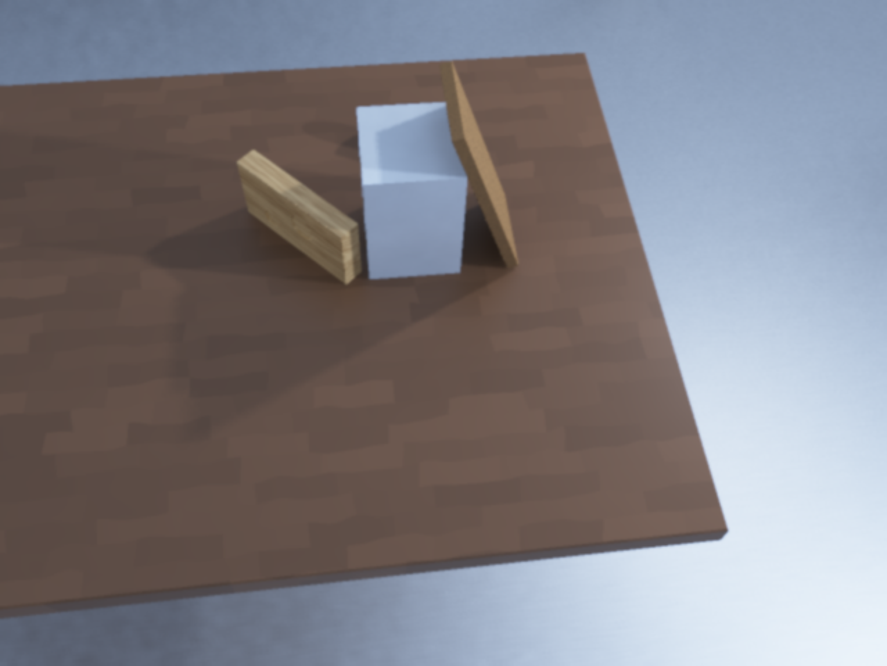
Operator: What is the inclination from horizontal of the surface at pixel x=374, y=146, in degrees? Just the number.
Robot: 0
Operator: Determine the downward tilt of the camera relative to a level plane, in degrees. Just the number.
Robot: 58
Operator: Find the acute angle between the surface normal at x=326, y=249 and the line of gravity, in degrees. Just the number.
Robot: 90
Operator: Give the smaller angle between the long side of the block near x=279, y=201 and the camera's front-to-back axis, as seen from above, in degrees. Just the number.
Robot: 52
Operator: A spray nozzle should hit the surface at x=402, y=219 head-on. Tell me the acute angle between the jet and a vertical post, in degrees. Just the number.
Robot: 90
